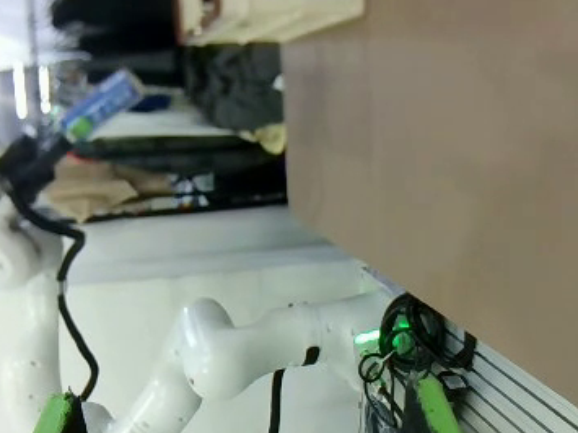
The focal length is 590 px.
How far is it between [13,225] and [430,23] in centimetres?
68.8

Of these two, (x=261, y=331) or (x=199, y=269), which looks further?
(x=199, y=269)

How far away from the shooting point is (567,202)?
44.7cm

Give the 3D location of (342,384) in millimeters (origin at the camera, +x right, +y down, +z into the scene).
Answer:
(172, 517, 1785)

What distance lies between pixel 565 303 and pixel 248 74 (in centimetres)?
121.8

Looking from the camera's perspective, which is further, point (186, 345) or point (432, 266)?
point (186, 345)

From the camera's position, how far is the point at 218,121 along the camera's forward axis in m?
1.579

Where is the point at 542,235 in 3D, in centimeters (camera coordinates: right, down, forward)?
(21.9, 1.6, 48.1)

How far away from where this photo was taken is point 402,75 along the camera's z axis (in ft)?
2.236

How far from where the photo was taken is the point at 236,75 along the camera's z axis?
154.3 centimetres

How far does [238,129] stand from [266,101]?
0.109m

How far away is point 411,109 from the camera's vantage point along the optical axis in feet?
2.215

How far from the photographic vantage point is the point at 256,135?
161.0 centimetres

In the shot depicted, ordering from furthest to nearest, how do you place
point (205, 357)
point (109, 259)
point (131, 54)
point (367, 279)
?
point (109, 259) > point (131, 54) > point (367, 279) > point (205, 357)

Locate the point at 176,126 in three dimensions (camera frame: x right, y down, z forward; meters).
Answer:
(-0.306, -0.249, 1.602)

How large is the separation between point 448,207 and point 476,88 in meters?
0.136

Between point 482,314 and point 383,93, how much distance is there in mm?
308

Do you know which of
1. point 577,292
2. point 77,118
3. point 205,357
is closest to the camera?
point 577,292

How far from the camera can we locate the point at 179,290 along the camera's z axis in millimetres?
1619

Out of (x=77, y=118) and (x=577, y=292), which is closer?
(x=577, y=292)

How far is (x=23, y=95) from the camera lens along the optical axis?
253.3 cm

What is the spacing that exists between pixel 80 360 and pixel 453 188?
4.253 ft

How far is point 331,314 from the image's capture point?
0.990 m
